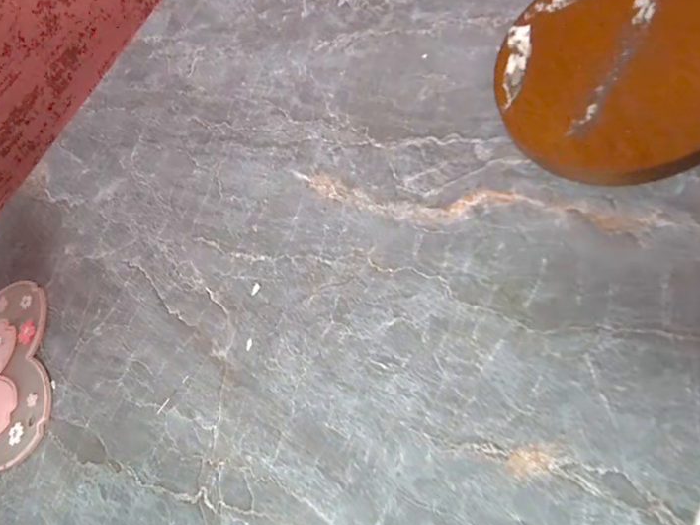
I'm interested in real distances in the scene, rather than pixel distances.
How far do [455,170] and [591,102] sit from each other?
6.5cm

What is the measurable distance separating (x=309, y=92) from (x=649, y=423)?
0.781 ft

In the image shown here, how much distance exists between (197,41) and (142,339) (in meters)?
0.206

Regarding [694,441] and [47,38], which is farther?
[47,38]

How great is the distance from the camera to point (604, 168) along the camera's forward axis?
300 millimetres

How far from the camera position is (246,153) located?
0.396 meters

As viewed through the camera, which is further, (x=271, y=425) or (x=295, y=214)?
(x=295, y=214)

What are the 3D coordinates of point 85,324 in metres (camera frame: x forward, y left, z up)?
(0.393, 0.165, -0.036)

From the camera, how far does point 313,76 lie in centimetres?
39.9

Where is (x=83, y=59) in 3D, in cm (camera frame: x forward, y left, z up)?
(53.3, 22.7, 16.1)

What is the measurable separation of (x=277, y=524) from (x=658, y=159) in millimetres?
217

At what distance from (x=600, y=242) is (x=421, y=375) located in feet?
0.298

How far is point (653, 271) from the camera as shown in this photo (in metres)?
0.287

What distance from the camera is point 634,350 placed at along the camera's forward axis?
0.278 metres

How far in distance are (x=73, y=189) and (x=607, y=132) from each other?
335 millimetres

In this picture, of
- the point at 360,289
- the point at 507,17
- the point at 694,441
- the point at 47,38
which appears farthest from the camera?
the point at 47,38

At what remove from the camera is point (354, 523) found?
0.289 m

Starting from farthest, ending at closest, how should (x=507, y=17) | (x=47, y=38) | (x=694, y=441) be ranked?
(x=47, y=38), (x=507, y=17), (x=694, y=441)

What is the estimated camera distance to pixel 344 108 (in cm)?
38.1

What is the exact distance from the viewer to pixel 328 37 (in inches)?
15.99

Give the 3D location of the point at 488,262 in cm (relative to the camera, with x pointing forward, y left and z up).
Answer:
(31.3, -5.9, 0.0)

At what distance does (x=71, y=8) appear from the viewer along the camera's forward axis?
0.507 meters

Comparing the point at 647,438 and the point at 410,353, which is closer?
the point at 647,438
